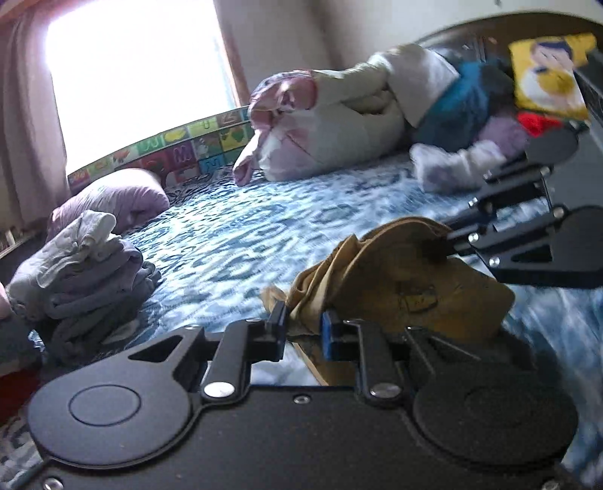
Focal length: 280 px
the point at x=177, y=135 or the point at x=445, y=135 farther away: point at x=177, y=135
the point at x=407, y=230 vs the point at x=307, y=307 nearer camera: point at x=307, y=307
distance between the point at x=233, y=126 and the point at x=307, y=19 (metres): 1.07
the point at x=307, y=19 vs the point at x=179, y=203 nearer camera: point at x=179, y=203
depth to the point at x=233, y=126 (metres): 1.62
